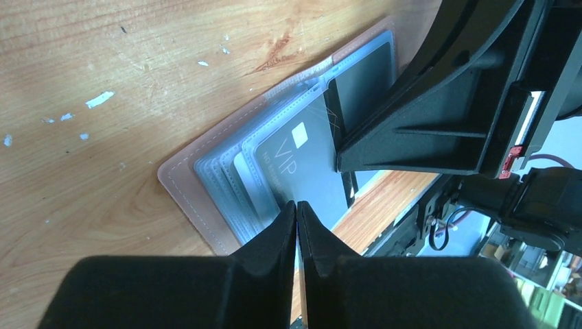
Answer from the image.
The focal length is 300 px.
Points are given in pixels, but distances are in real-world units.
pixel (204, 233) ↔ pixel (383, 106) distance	5 in.
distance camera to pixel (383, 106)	6 in.
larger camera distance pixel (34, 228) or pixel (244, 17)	Pixel (244, 17).
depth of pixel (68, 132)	4 in.
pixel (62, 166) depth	4 in.
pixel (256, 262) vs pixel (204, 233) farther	Pixel (204, 233).
